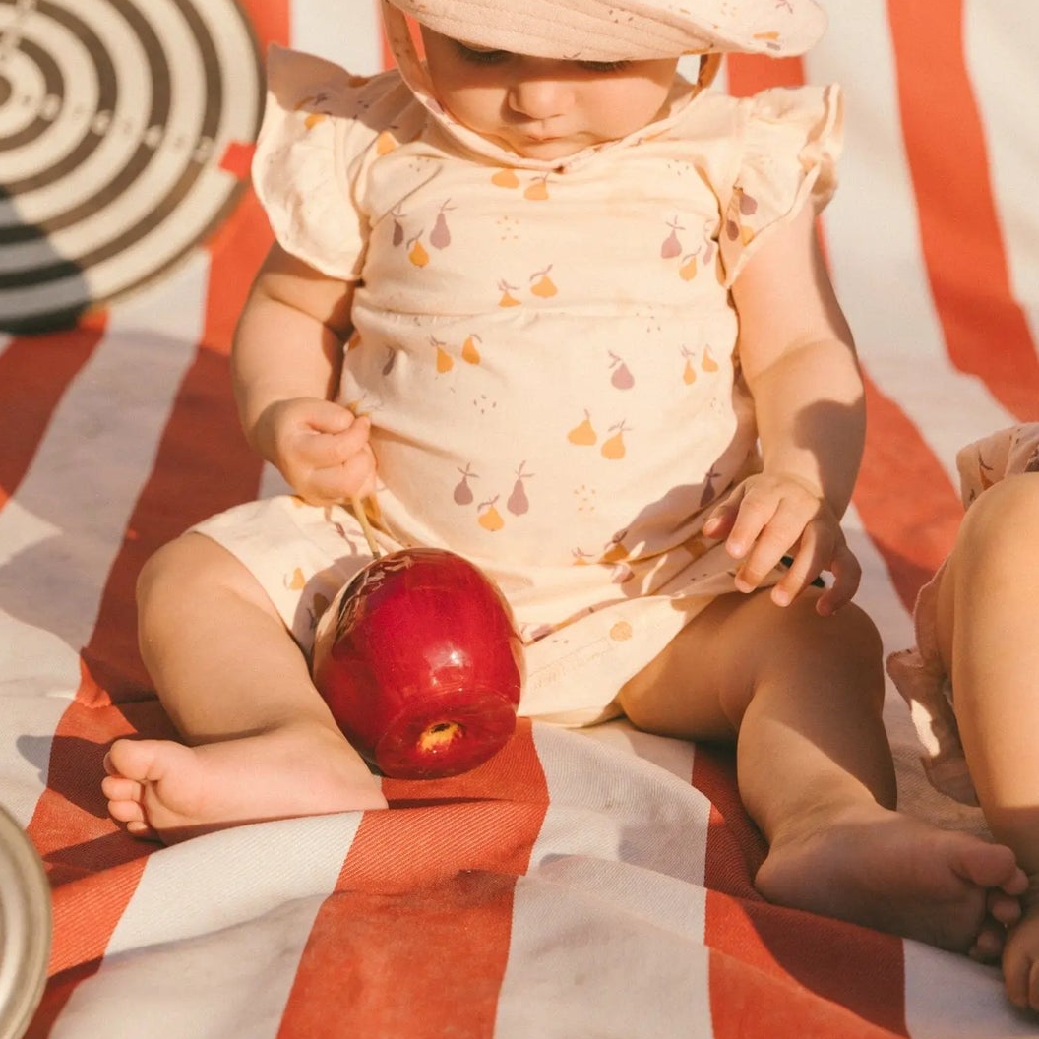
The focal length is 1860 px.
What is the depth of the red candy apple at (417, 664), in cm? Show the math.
Endpoints: (417, 548), (417, 780)
True span ≈ 12.5 cm
Apparent span = 780 − 548 = 232 px
Distance from the camera = focal length × true span / apparent span = 1860 × 12.5 / 232 = 100.2 cm
